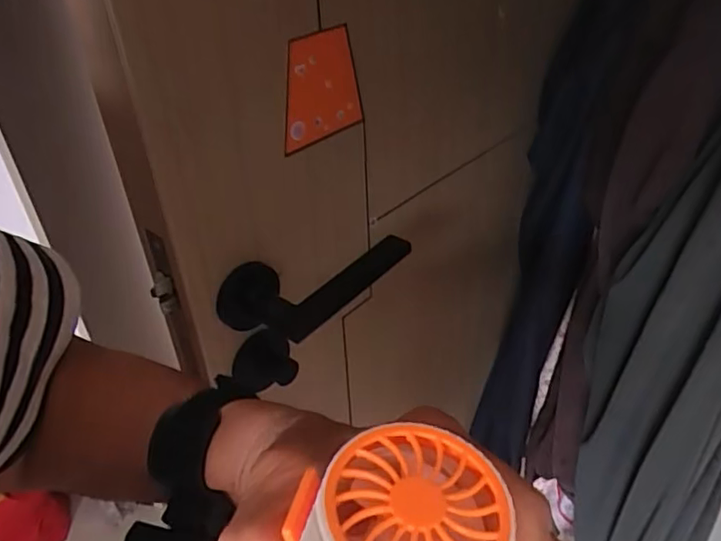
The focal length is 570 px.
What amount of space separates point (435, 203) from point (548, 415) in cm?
27.1

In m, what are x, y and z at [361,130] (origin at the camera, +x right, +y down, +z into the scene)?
(0.001, -0.112, 0.462)

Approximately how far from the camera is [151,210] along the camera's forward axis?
0.36m

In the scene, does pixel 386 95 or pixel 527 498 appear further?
pixel 386 95

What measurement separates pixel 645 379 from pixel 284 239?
28.2cm

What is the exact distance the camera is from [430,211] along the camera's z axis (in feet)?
1.97

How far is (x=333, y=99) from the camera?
41.9 cm

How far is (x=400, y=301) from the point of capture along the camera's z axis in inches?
25.94

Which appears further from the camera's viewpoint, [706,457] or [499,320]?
[499,320]

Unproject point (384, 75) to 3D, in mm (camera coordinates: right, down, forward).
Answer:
(31, -249, 736)

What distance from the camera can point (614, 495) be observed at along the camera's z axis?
471 mm

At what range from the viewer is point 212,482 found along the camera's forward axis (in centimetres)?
25.0

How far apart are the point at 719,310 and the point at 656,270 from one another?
4.4cm

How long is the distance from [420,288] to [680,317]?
326 millimetres

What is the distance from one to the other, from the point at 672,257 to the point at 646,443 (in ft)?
0.51

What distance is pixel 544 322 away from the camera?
0.66 metres

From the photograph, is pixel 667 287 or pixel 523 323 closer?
pixel 667 287

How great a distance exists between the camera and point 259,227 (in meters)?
0.41

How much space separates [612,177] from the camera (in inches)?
18.05

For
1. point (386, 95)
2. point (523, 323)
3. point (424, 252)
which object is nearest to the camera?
point (424, 252)

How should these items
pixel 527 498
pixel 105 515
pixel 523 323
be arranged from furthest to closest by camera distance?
pixel 105 515, pixel 523 323, pixel 527 498

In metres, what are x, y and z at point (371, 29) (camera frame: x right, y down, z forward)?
(0.012, -0.259, 0.619)
